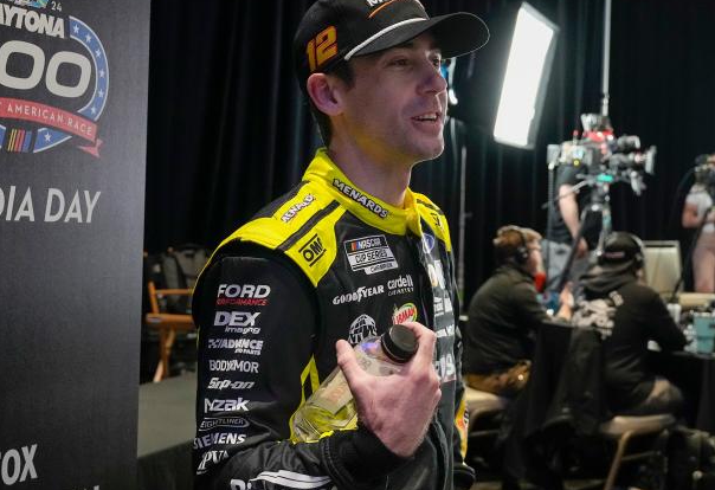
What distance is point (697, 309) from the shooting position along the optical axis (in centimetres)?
487

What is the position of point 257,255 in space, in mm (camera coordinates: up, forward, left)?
(-11, 1175, 105)

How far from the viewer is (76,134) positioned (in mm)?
1329

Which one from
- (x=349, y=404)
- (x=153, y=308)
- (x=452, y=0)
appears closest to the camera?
(x=349, y=404)

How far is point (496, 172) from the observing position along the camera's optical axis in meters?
8.65

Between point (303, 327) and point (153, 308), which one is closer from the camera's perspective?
point (303, 327)

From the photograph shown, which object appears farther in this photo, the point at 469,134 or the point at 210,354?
the point at 469,134

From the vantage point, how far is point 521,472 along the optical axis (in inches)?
183

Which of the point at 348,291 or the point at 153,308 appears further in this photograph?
the point at 153,308

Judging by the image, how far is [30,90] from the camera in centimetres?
126

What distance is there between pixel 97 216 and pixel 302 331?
0.35 m

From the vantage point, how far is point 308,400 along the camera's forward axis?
3.71 ft

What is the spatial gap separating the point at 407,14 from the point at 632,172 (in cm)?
523

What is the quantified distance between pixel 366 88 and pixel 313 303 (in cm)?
27

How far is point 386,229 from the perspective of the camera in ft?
4.29

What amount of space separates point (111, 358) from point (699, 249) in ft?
21.5

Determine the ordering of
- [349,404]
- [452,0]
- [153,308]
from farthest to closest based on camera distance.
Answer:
1. [452,0]
2. [153,308]
3. [349,404]

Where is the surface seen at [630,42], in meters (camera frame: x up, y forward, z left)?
(1.75, 9.47, -2.35)

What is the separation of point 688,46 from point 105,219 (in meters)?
9.07

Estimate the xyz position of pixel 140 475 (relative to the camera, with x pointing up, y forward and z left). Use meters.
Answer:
(-0.55, 2.65, 0.51)

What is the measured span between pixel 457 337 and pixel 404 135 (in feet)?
1.04

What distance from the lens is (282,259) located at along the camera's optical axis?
118 cm

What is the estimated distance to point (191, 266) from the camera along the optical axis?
6.77 meters
